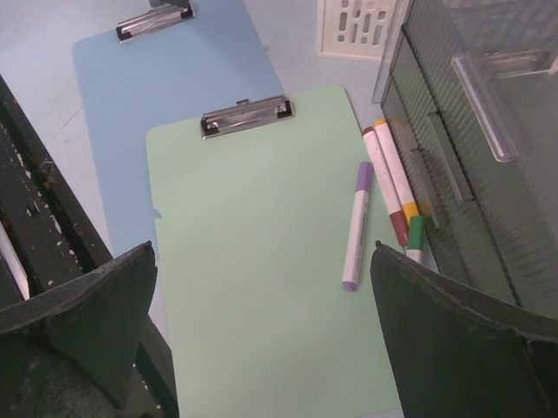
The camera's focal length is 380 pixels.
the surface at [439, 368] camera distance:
3.6 in
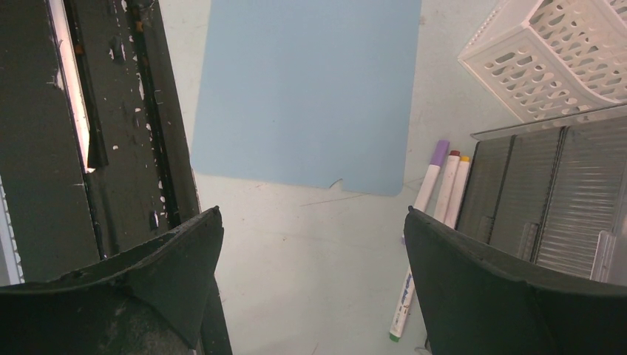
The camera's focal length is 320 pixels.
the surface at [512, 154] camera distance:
12.0 in
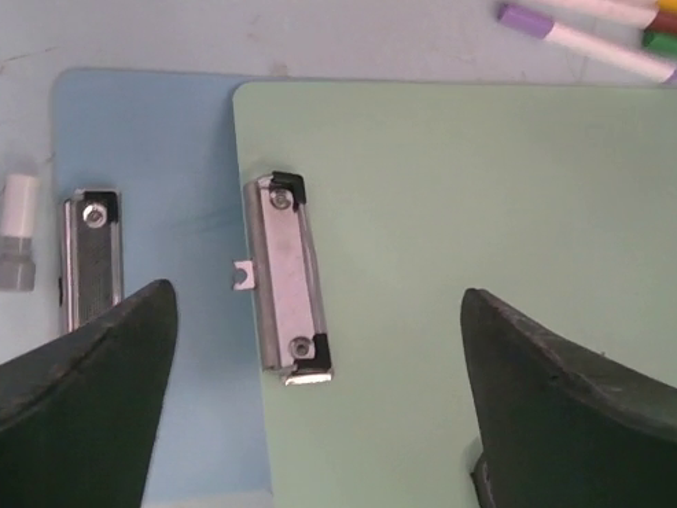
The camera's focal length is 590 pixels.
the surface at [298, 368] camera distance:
9.8 in
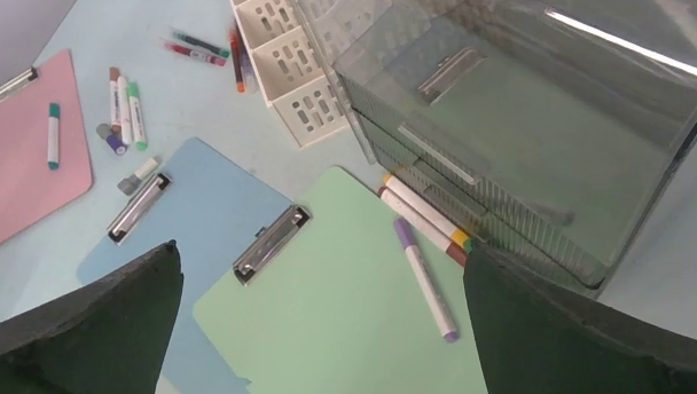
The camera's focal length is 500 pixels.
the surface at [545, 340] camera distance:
3.8 in
